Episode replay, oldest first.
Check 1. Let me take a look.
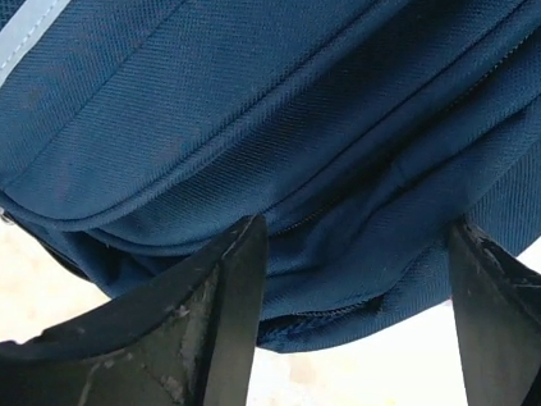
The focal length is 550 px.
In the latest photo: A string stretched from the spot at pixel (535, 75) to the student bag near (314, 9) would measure 5.3 cm.
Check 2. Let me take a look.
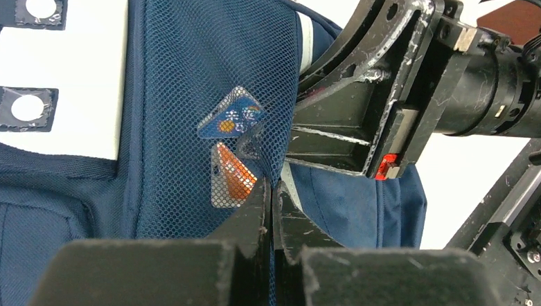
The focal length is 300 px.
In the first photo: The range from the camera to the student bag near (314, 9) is 11.7 cm.
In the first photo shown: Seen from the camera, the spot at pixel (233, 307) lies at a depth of 11.6 cm.
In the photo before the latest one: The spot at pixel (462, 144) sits 13.0 cm from the camera.
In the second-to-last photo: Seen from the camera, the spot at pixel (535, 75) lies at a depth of 11.9 cm.
